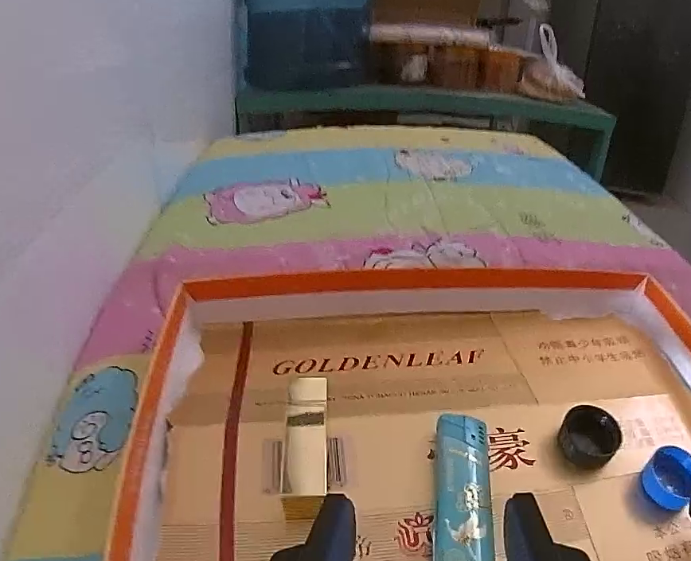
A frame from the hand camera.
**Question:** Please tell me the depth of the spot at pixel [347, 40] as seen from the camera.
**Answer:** 92.9 cm

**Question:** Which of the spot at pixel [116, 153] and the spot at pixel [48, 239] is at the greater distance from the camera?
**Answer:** The spot at pixel [116, 153]

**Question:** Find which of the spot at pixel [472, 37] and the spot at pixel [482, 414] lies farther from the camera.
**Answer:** The spot at pixel [472, 37]

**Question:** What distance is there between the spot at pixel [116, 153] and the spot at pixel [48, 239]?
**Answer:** 13.3 cm

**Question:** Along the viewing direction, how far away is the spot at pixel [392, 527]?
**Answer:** 17.2 cm

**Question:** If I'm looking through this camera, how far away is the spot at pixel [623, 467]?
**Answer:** 19.0 cm

